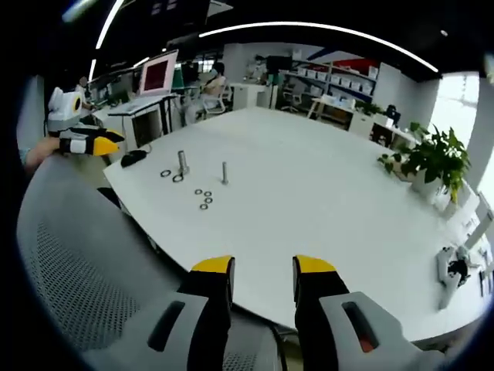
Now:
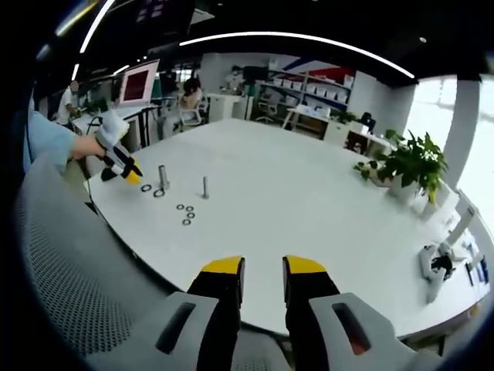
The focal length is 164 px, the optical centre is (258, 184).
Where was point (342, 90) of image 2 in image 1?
[367, 82]
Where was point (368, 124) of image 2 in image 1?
[393, 117]
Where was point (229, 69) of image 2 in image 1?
[252, 59]
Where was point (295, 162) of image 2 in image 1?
[318, 151]
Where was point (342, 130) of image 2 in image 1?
[367, 122]
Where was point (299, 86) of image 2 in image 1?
[324, 77]
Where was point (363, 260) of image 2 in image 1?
[381, 258]
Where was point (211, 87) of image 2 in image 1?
[234, 77]
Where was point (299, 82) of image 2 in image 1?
[324, 72]
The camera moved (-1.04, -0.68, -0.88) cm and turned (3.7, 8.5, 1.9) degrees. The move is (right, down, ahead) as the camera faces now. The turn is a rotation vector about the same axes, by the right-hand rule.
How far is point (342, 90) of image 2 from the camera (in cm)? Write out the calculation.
In image 1: (367, 82)
Lens distortion: too large to triangulate
Estimated depth: about 390.0 cm
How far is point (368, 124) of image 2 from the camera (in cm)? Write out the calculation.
In image 1: (393, 117)
Lens distortion: too large to triangulate
Estimated depth: about 268.2 cm
